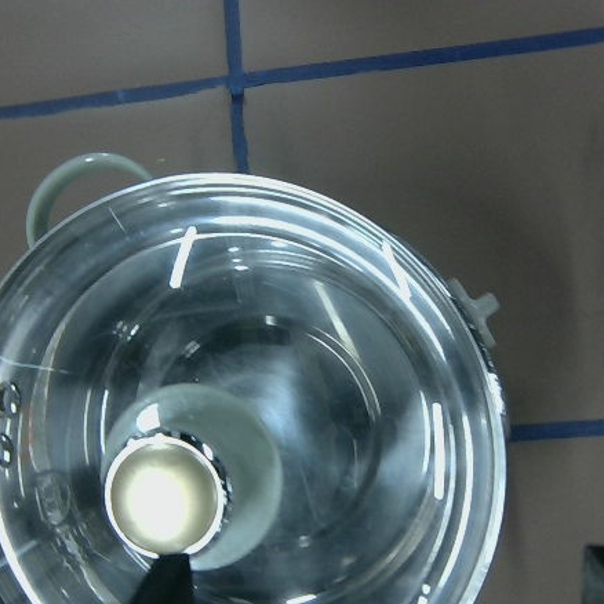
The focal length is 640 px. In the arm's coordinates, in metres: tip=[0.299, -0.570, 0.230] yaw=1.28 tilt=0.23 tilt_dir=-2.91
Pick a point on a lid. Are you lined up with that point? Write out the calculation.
Lid: at (219, 373)
Going straight down, the gripper lands at: (398, 469)
Error right in the picture ≈ -0.098 m
Error up in the picture ≈ 0.053 m
Picture right, in the arm's axes = (cos(yaw), sin(yaw)) = (cos(1.28), sin(1.28)) = (0.287, 0.958)
Picture up, in the arm's axes = (-sin(yaw), cos(yaw)) = (-0.958, 0.287)
Move = error right × picture right + error up × picture up = -0.098 × (0.287, 0.958) + 0.053 × (-0.958, 0.287) = (-0.079, -0.079) m
Goal = tip + move = (0.299, -0.570) + (-0.079, -0.079) = (0.220, -0.649) m
Length of the move = √((-0.079)² + (-0.079)²) = 0.112 m
Lined up (within 0.02 m)? 0.112 ≥ 0.02, so no
